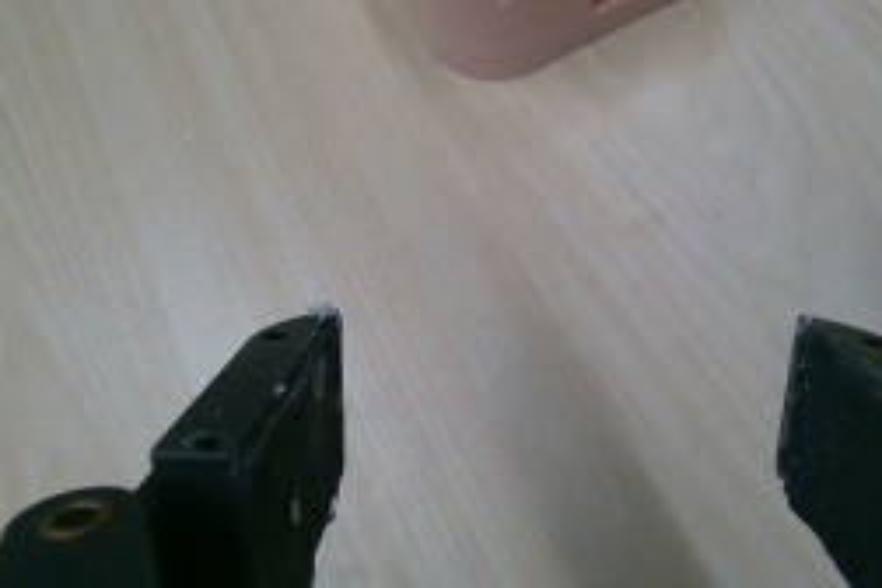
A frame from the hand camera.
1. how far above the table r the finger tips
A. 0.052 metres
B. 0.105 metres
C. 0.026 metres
A.
